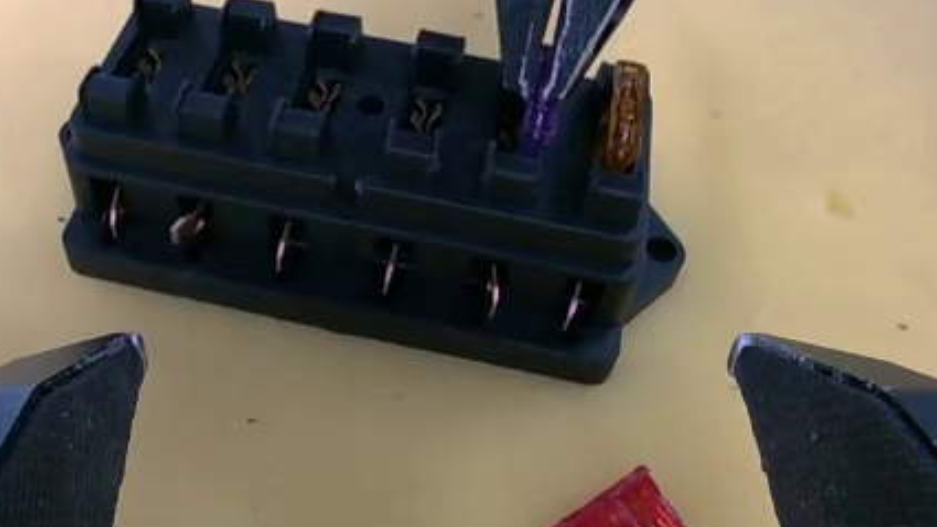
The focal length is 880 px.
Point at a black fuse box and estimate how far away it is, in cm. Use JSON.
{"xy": [327, 175], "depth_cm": 13.7}
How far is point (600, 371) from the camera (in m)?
0.141
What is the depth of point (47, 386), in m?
0.078
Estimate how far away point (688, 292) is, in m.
0.154
